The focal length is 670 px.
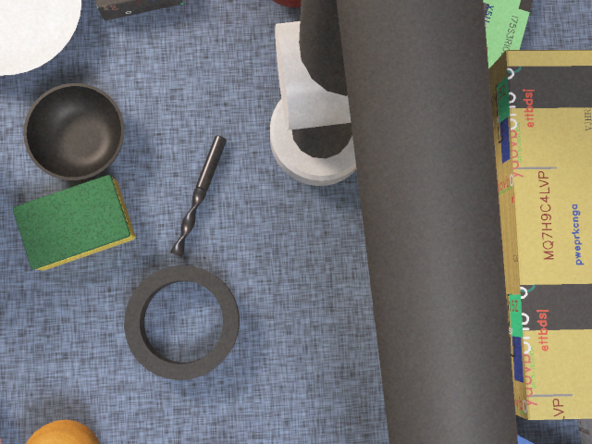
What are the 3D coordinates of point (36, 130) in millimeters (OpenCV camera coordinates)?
(-247, -87, 635)

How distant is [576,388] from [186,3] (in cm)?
51.8

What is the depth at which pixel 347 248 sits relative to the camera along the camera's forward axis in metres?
0.648

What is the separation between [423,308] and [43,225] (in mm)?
449

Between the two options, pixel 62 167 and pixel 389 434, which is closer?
pixel 389 434

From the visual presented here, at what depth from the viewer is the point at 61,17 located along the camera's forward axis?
66.0cm

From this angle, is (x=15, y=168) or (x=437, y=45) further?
(x=15, y=168)

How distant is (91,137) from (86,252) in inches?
4.52

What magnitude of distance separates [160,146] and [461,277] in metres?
0.452

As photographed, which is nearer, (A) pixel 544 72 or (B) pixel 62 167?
(A) pixel 544 72

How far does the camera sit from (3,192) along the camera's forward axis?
25.32 inches

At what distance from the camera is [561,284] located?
350mm

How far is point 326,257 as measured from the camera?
2.121 feet

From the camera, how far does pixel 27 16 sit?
0.662m

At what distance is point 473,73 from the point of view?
249 mm

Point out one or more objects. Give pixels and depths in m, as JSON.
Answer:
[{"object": "bowl", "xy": [73, 131], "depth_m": 0.649}, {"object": "sponge", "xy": [73, 223], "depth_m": 0.613}]

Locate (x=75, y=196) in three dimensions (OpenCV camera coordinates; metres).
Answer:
(-0.204, -0.023, 0.616)

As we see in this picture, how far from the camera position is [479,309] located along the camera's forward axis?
0.263 m
